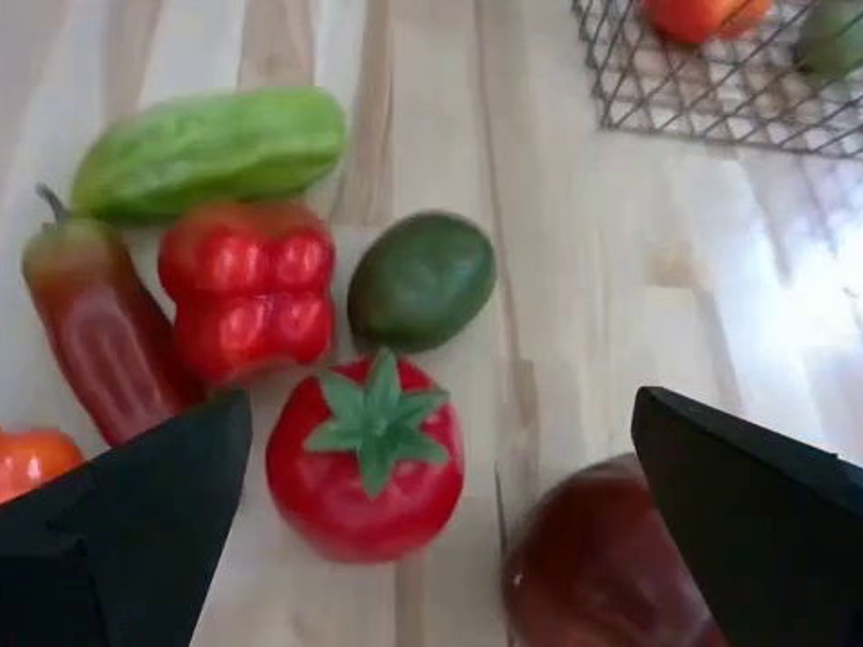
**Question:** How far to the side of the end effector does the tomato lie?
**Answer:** Left by 2.1 centimetres

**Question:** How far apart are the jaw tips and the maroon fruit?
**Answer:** 9.8 centimetres

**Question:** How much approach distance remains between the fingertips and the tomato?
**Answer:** 5.3 centimetres

